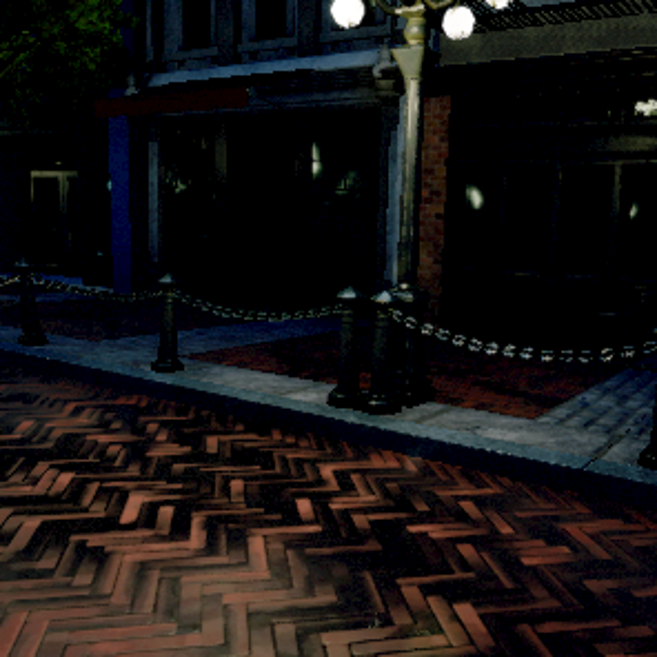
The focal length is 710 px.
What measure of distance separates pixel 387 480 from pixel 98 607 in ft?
6.05

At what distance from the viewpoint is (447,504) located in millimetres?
3776

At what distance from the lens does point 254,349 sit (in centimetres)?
784

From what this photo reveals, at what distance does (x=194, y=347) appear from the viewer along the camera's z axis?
25.5 ft

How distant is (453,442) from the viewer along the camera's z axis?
14.5ft

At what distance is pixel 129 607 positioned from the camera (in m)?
2.78

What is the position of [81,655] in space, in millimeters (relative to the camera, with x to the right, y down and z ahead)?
(-817, 1107, 2465)

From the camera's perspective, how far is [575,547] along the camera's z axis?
325cm

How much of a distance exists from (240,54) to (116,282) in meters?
4.56

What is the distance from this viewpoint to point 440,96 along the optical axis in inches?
365

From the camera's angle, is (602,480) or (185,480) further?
(185,480)

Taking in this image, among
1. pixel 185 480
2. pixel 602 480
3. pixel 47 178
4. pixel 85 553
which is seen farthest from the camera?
pixel 47 178

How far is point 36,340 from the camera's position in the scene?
7.66 m

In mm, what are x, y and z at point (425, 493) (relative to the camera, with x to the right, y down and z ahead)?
(560, 939, 3941)

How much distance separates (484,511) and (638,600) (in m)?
1.03

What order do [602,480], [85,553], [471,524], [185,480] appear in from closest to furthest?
1. [85,553]
2. [471,524]
3. [602,480]
4. [185,480]

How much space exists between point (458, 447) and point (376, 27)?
7.46m

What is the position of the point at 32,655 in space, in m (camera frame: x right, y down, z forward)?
(-0.97, 1.10, 2.47)

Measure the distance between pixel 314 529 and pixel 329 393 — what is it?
6.42 ft

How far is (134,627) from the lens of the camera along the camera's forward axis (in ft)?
8.63

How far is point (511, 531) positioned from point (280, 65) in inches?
351

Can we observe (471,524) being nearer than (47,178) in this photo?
Yes

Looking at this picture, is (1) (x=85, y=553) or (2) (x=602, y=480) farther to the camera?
(2) (x=602, y=480)
